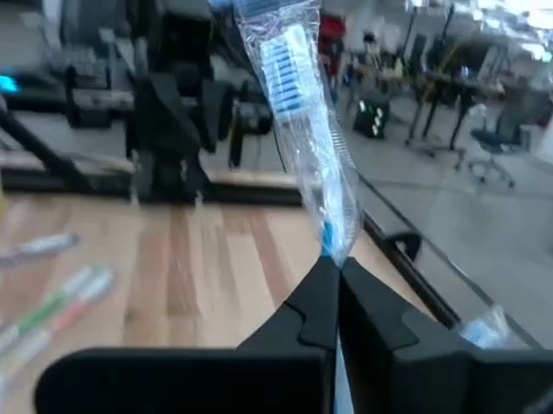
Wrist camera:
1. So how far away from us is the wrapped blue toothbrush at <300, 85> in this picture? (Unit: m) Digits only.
0.121
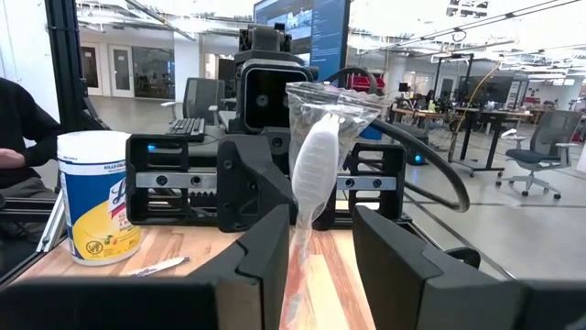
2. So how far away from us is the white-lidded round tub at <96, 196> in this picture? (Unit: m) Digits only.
0.459
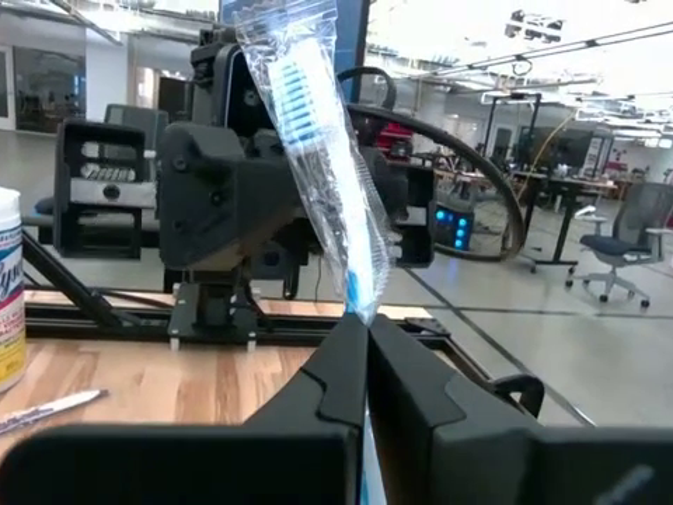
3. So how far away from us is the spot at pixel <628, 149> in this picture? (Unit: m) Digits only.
5.645
